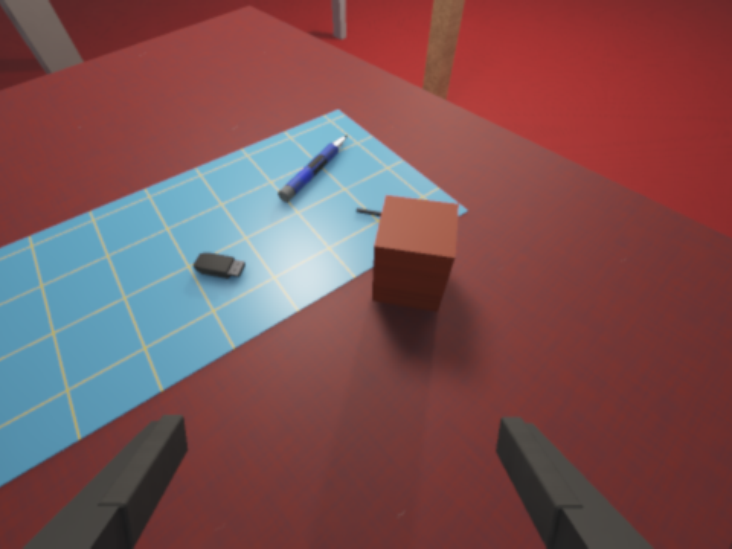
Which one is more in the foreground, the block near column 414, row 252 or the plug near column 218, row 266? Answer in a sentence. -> Between the block near column 414, row 252 and the plug near column 218, row 266, the one that comes first in depth is the block.
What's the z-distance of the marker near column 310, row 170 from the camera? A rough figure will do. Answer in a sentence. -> The range from the camera to the marker near column 310, row 170 is 35cm.
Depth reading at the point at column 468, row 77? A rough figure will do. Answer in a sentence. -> The distance from the camera to the point at column 468, row 77 is 208cm.
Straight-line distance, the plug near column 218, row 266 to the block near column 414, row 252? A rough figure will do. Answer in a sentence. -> The distance from the plug near column 218, row 266 to the block near column 414, row 252 is 16cm.
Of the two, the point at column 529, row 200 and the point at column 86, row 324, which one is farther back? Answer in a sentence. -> As for the point at column 529, row 200 and the point at column 86, row 324, the farther away is the point at column 529, row 200.
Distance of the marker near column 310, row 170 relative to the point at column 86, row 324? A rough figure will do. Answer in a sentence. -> The point at column 86, row 324 and the marker near column 310, row 170 are 22cm apart.
